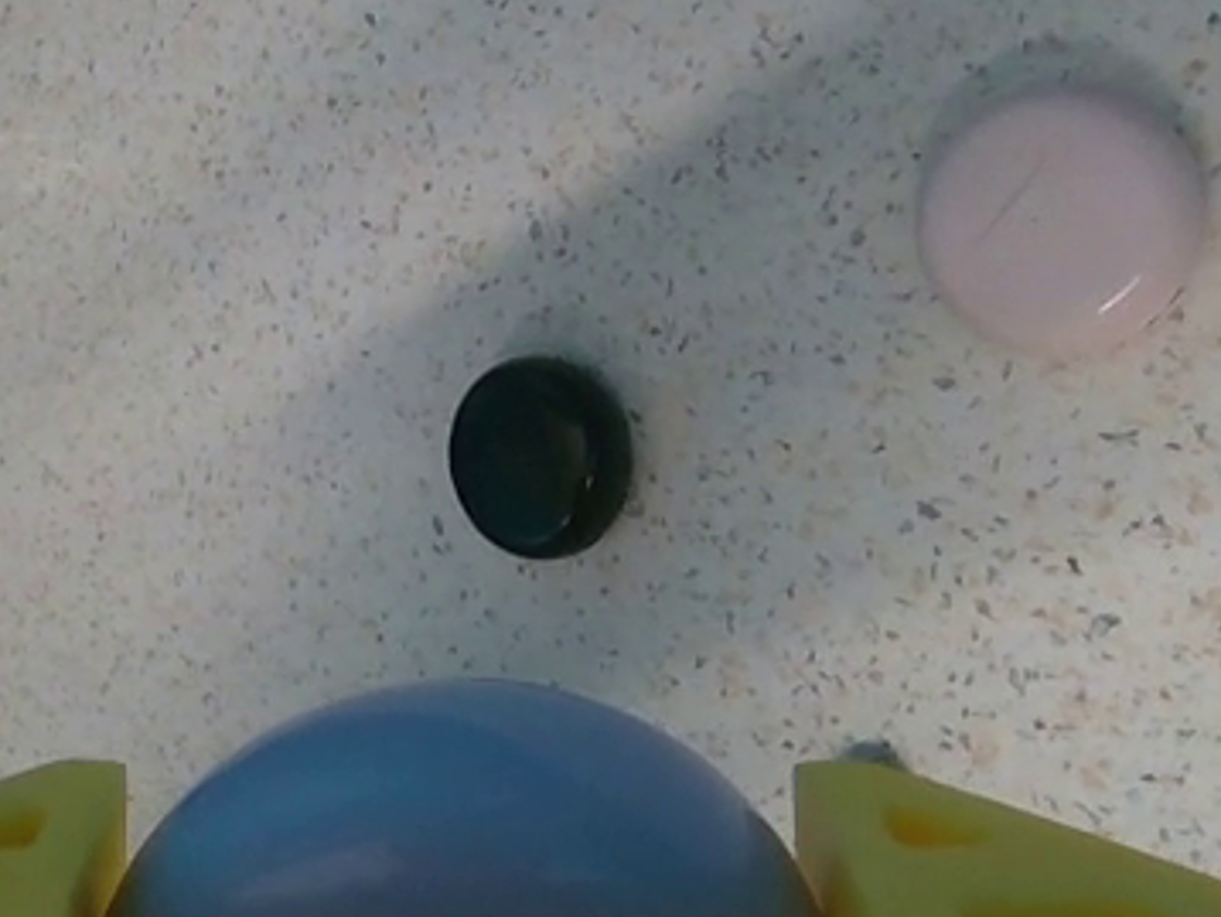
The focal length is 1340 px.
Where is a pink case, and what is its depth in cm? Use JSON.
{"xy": [1065, 219], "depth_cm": 23.4}
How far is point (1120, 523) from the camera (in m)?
0.248
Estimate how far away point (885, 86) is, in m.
0.276
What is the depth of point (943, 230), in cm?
25.0
